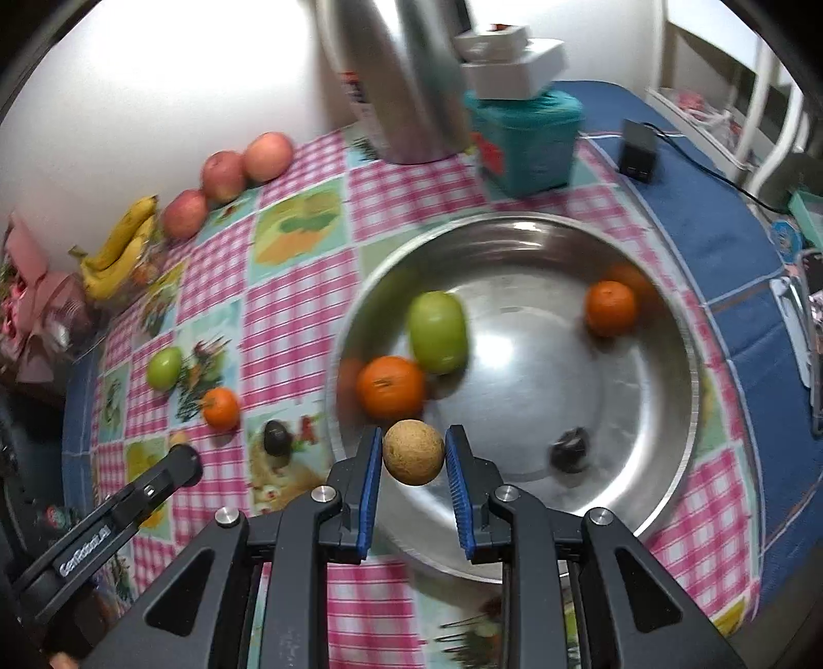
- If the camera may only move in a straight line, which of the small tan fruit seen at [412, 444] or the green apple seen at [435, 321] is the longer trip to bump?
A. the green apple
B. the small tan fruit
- A. the green apple
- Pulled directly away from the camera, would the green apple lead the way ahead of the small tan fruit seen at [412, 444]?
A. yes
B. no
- A. yes
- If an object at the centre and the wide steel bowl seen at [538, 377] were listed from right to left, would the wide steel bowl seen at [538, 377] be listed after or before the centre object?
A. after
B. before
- B. before
